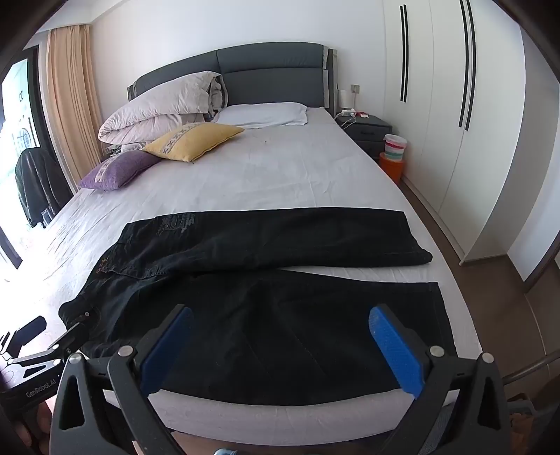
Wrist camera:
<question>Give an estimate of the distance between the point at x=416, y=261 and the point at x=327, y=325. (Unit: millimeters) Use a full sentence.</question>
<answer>The distance separating the point at x=416, y=261 and the point at x=327, y=325 is roughly 232 millimeters.</answer>
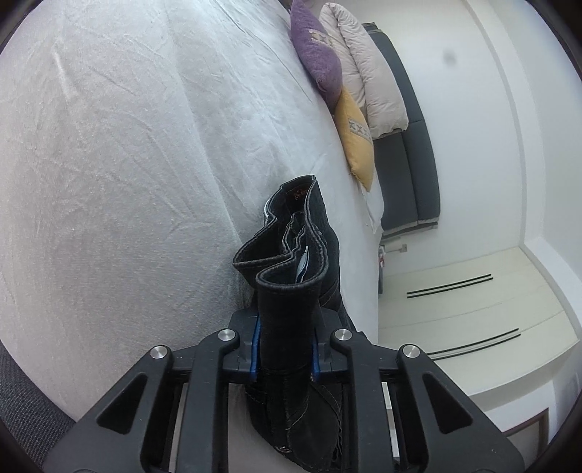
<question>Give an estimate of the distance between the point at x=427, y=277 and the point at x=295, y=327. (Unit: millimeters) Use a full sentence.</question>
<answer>The distance separating the point at x=427, y=277 and the point at x=295, y=327 is roughly 2510 millimeters.</answer>
